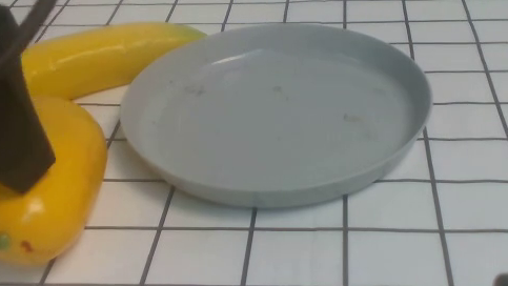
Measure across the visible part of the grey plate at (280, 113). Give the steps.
Physical size ≈ 18.9 cm
Edge pixels: (121, 121), (429, 110)
Size in the image = √((429 - 121)² + (121 - 110)²) = 308 px
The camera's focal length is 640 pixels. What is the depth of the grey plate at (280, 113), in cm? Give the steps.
Distance from the camera = focal length · physical size / size in the image = 640 · 18.9 / 308 = 39.3 cm
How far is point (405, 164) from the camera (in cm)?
37.3
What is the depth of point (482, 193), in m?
0.35
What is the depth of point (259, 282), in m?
0.31
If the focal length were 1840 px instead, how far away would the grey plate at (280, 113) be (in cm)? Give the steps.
Distance from the camera = focal length · physical size / size in the image = 1840 · 18.9 / 308 = 112.9 cm
